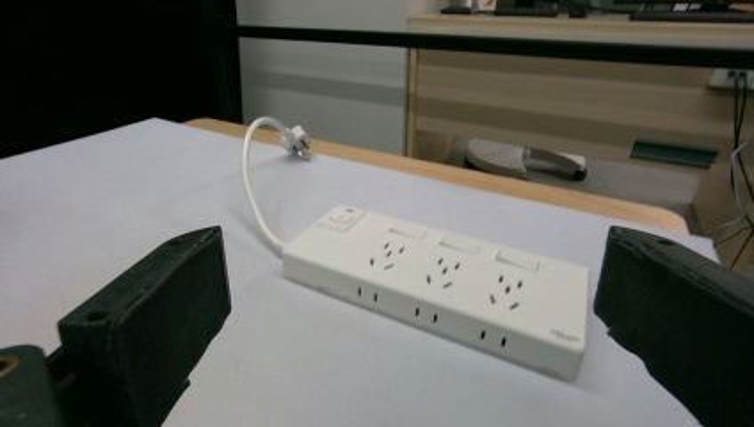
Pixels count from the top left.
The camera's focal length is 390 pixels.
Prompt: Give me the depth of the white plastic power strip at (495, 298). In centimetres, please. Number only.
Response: 25.0

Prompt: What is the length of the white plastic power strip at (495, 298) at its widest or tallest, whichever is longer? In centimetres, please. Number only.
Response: 20.8

